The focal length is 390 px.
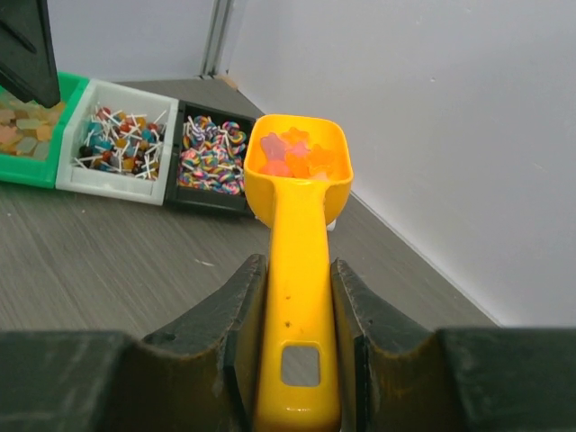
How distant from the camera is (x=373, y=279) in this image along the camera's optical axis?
0.56 m

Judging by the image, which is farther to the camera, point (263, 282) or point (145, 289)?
point (145, 289)

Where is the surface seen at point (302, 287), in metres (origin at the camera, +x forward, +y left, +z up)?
(0.128, -0.005, -0.024)

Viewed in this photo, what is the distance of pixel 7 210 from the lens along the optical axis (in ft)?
1.48

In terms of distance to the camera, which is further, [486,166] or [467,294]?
[467,294]

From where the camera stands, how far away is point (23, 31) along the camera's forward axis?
0.839 feet

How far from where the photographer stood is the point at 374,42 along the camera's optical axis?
2.089 feet

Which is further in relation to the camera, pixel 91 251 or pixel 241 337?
pixel 91 251

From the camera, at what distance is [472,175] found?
1.904 ft

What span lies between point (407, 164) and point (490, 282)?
23.3 centimetres

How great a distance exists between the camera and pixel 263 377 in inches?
4.20

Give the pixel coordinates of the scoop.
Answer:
(301, 172)

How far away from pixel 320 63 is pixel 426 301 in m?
0.46

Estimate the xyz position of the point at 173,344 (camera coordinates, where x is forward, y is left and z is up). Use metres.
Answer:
(0.070, 0.020, -0.023)

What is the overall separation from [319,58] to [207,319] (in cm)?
71.3

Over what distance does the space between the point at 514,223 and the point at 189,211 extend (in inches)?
18.45

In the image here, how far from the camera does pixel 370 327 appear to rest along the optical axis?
3.17 inches

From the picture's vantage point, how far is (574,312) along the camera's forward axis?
52.6 cm
